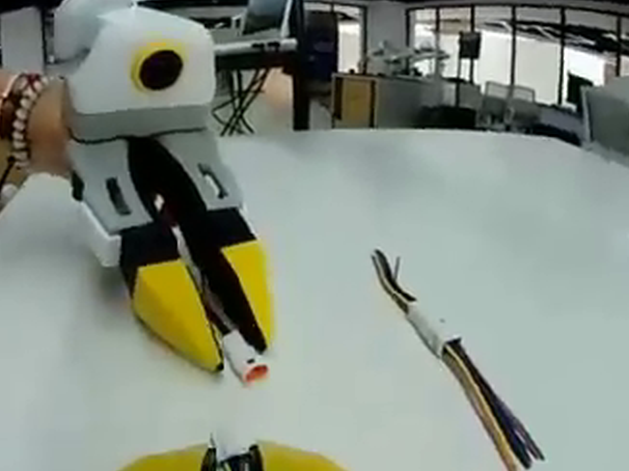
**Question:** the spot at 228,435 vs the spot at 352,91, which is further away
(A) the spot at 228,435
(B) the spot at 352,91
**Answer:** (B)

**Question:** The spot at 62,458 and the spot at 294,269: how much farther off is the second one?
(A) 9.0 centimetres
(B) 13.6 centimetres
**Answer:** (B)

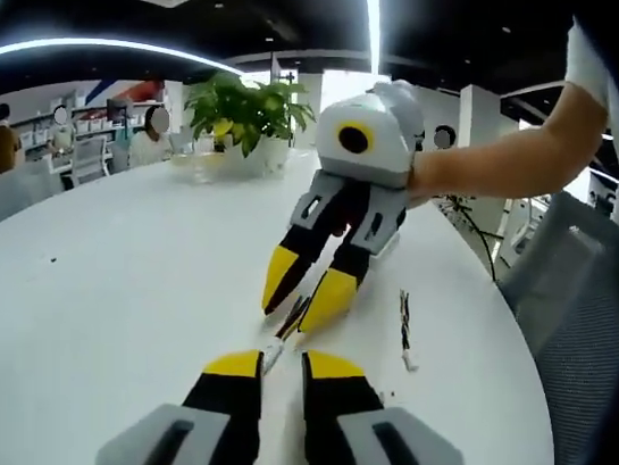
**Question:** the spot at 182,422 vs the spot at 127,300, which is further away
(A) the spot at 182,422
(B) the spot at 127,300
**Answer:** (B)

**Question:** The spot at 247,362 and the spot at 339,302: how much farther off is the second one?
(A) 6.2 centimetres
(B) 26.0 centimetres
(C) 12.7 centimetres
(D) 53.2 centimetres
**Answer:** (A)

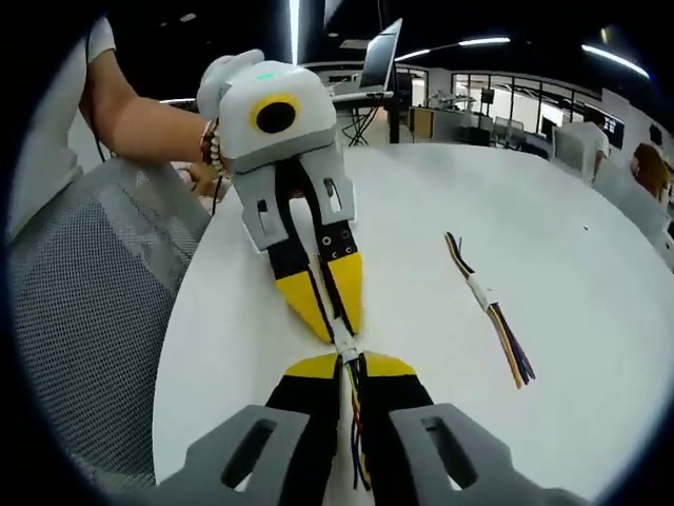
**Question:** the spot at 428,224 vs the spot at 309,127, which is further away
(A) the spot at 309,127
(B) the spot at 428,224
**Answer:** (B)

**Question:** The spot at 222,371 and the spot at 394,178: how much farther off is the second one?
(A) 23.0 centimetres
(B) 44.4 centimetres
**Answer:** (A)

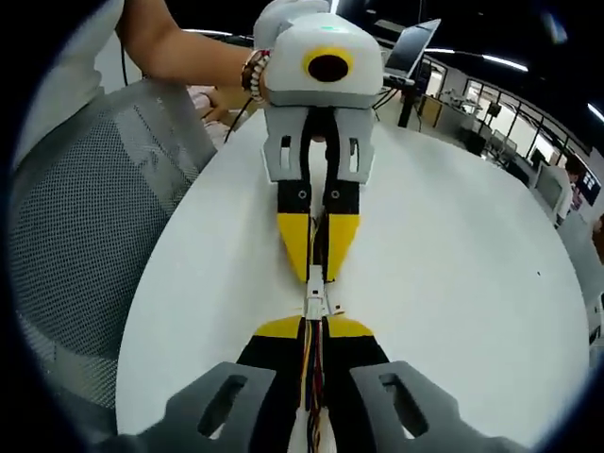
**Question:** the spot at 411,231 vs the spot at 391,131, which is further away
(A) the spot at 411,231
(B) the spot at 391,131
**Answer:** (B)

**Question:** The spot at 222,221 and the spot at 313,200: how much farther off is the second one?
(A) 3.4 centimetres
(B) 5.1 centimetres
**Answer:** (A)

